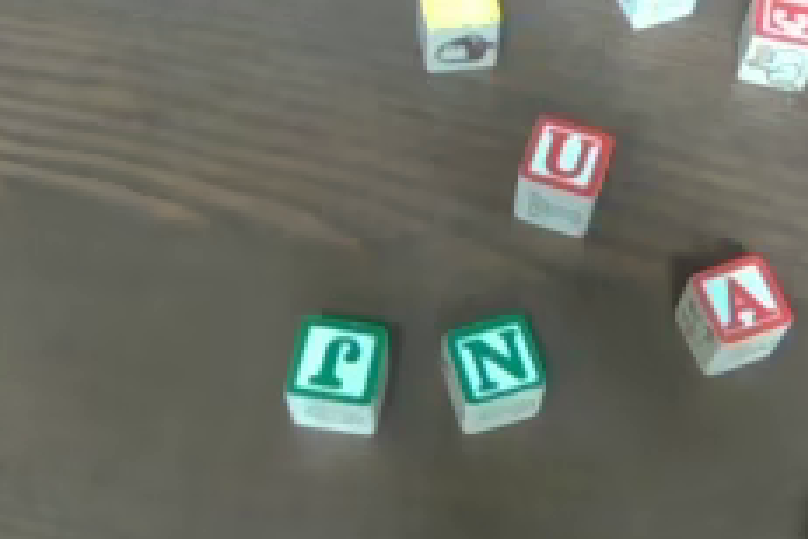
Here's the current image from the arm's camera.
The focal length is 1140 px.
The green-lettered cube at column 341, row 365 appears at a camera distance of 38 centimetres.
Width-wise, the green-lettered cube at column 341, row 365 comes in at 3 centimetres.
